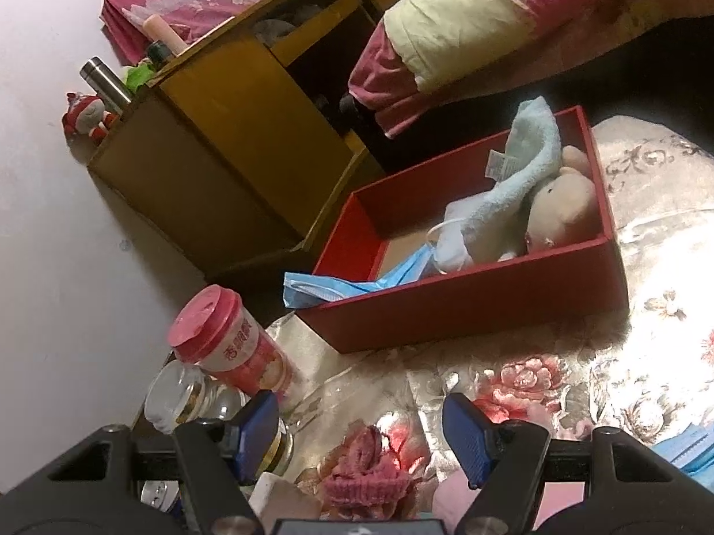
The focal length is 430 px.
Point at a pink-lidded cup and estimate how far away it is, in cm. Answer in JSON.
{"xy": [212, 333], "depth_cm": 34.2}
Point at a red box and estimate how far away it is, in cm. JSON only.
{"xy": [577, 279], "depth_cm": 25.7}
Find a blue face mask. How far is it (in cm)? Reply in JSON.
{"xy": [305, 289], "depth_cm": 37.1}
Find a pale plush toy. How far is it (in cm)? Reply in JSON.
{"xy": [564, 206], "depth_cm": 27.1}
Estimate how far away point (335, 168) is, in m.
1.076
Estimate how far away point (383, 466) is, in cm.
30.0
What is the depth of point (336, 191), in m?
1.058
